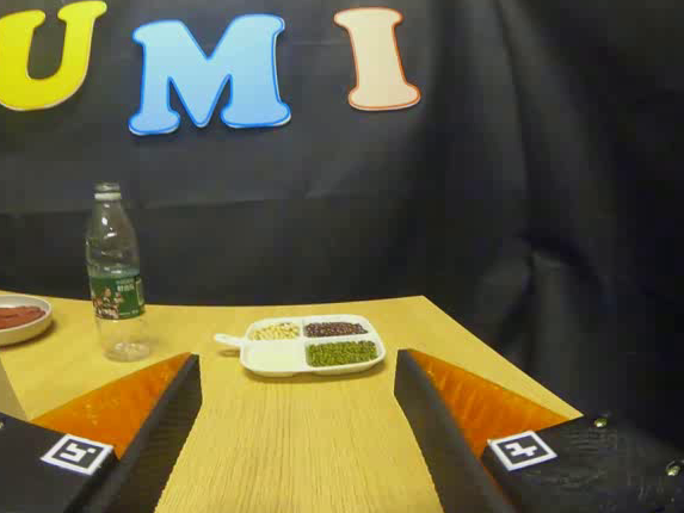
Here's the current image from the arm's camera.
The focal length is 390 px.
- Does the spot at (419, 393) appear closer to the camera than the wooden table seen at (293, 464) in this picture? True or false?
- true
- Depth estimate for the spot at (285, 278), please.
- 834 mm
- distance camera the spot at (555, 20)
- 635 mm
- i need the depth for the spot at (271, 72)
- 752 mm
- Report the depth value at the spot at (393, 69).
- 811 mm
